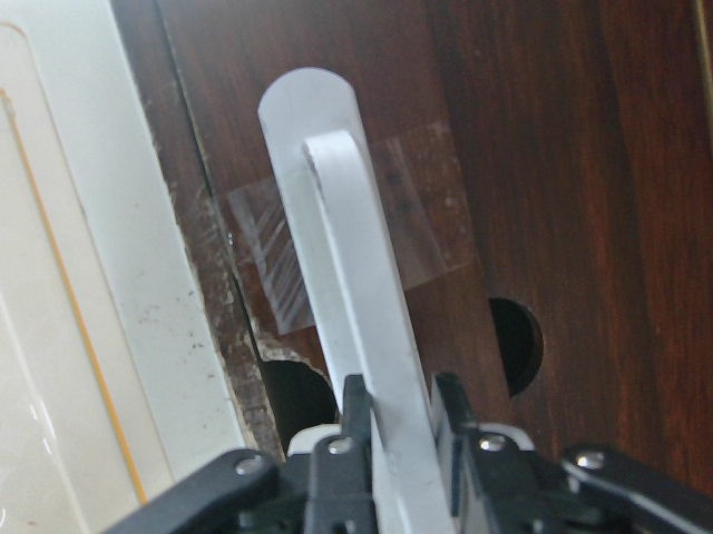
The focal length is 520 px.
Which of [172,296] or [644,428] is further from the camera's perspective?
[644,428]

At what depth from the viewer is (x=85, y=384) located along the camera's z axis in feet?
0.575

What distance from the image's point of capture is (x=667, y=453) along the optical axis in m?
0.205

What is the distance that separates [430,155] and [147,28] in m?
0.097

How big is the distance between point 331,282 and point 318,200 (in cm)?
2.9

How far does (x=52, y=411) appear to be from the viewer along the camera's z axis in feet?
0.575

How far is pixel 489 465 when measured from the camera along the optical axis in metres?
0.101

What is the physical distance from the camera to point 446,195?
17.9cm

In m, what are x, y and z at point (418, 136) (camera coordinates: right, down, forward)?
(0.018, -0.043, 0.175)

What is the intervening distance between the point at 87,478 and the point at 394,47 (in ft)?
0.590

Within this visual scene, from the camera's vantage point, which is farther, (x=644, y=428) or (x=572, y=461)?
(x=644, y=428)

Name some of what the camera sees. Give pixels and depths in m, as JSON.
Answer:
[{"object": "white bar", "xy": [344, 255], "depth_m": 0.137}]

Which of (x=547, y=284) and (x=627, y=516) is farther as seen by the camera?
(x=547, y=284)

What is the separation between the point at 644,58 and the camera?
18.2 centimetres

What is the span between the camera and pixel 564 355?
0.193m

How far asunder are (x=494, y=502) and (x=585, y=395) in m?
0.128

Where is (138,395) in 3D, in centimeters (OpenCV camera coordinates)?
(-7.7, 4.4, 17.8)

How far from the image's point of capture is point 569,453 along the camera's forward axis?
108mm
